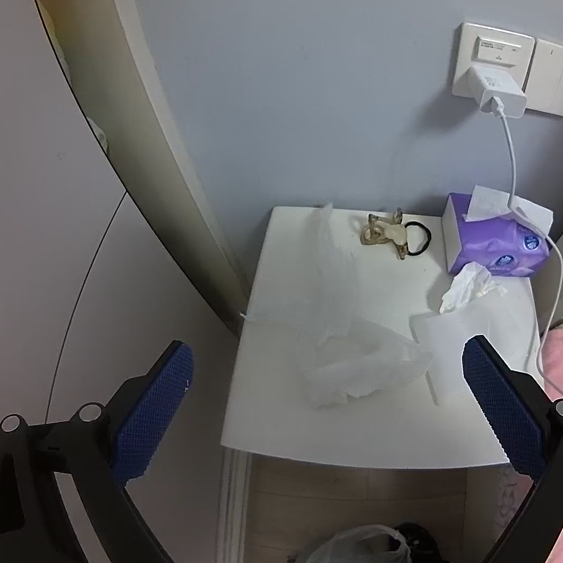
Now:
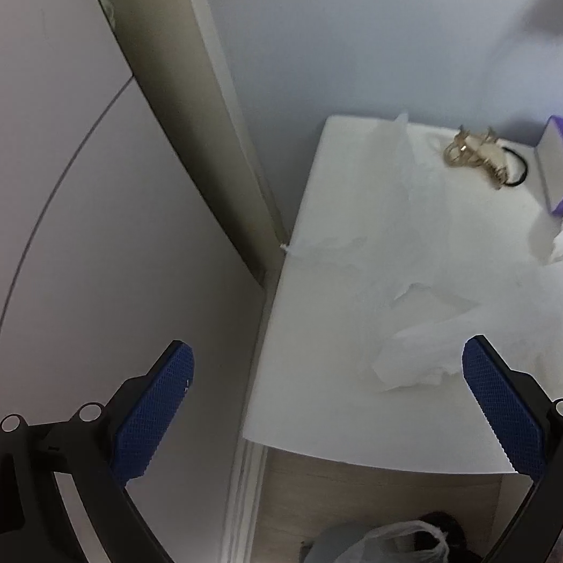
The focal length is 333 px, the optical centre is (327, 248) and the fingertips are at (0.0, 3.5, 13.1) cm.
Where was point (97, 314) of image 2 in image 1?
[116, 362]
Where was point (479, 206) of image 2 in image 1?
[385, 273]
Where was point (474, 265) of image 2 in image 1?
[378, 319]
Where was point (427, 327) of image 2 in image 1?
[341, 364]
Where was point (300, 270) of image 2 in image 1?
[254, 329]
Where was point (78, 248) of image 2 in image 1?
[103, 318]
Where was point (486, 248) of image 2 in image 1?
[388, 306]
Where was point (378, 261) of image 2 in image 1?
[307, 320]
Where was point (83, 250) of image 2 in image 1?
[106, 319]
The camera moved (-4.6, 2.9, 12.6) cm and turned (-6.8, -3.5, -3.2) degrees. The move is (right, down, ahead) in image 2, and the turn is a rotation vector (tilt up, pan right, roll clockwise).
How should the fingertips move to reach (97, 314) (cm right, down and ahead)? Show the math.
Same point in image 1: (116, 362)
Lens distortion: too large to triangulate
Depth by eye ≈ 23.0 cm
Right of the camera ≈ -19.7 cm
Down from the camera ≈ 5.7 cm
From the fingertips = (right, down, depth) - fingertips = (-19.7, 5.7, 23.0) - (0.0, 3.5, 13.1) = (-19.7, 2.2, 9.9) cm
Between the fingers? no
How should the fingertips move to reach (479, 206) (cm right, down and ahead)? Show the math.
Same point in image 1: (385, 273)
Lens distortion: too large to triangulate
Depth by eye ≈ 29.8 cm
Right of the camera ≈ 14.7 cm
Down from the camera ≈ -4.1 cm
From the fingertips = (right, down, depth) - fingertips = (14.7, -4.1, 29.8) - (0.0, 3.5, 13.1) = (14.7, -7.6, 16.7) cm
Between the fingers? no
